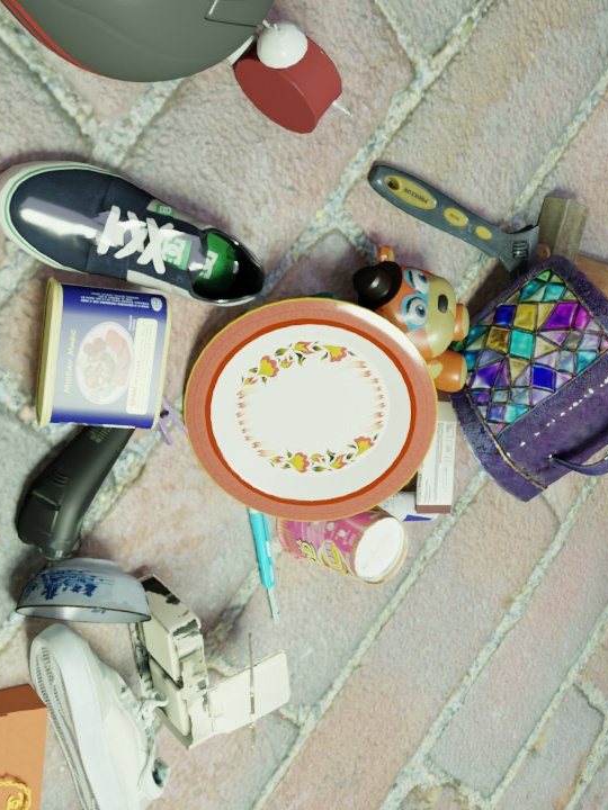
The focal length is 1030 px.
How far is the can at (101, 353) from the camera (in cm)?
82.5
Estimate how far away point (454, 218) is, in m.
1.058
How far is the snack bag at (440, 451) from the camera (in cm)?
113.2
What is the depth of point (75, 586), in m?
0.848
